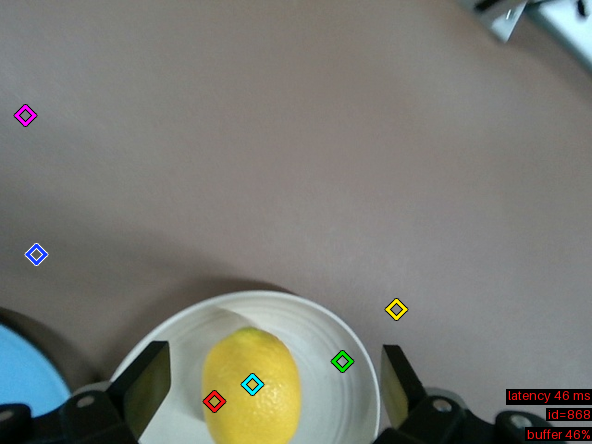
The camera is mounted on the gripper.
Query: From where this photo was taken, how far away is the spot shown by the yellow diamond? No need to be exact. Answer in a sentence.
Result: Seen from the camera, the spot shown by the yellow diamond lies at a depth of 299 millimetres.
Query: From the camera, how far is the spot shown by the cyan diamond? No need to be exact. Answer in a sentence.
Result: Measured from the camera, the spot shown by the cyan diamond is 192 millimetres away.
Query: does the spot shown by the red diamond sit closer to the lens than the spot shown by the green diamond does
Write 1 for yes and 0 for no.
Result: 1
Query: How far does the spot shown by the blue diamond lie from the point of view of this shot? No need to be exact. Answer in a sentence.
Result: The camera sees the spot shown by the blue diamond at a depth of 221 millimetres.
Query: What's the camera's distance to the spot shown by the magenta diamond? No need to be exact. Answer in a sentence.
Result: From the viewpoint of this photo, the spot shown by the magenta diamond is 216 millimetres away.
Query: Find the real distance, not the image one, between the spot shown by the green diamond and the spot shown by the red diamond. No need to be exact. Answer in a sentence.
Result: The distance of the spot shown by the green diamond from the spot shown by the red diamond is about 106 millimetres.
